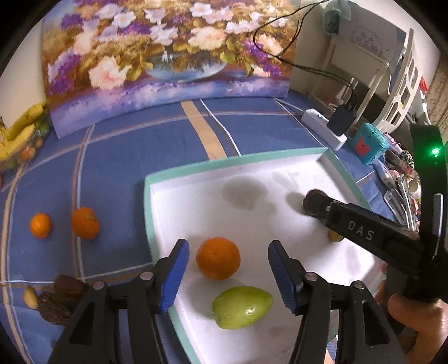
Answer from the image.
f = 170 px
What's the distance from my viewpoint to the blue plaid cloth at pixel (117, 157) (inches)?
Depth: 8.2 in.
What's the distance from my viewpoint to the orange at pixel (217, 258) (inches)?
Depth: 5.2 in.
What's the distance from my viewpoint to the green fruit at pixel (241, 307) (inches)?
Depth: 4.3 in.
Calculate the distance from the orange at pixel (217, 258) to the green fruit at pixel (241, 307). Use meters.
About 0.045 m apart.
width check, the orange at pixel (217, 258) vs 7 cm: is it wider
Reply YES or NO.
NO
